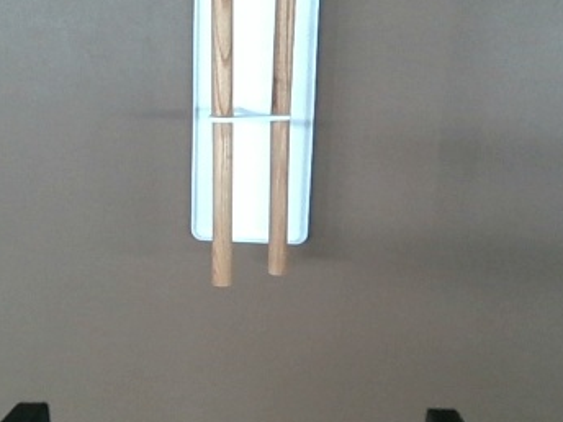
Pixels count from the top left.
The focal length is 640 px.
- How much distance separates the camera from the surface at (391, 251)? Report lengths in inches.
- It's about 23.1 in away.
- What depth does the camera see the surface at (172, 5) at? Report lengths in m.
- Maybe 0.541 m.
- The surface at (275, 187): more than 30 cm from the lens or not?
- Yes
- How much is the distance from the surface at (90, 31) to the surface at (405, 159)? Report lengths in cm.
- The distance is about 29.7 cm.
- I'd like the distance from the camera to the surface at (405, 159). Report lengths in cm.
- Estimated at 56.8 cm.
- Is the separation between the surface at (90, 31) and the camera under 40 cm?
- No
